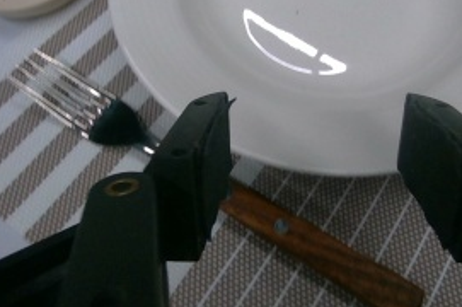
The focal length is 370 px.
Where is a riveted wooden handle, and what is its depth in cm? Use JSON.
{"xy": [377, 287], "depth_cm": 14.3}
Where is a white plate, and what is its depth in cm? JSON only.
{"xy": [319, 11], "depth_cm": 20.0}
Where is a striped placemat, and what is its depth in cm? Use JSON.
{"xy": [24, 164], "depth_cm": 17.1}
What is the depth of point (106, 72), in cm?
18.9
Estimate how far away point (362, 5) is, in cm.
20.5
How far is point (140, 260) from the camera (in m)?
0.05
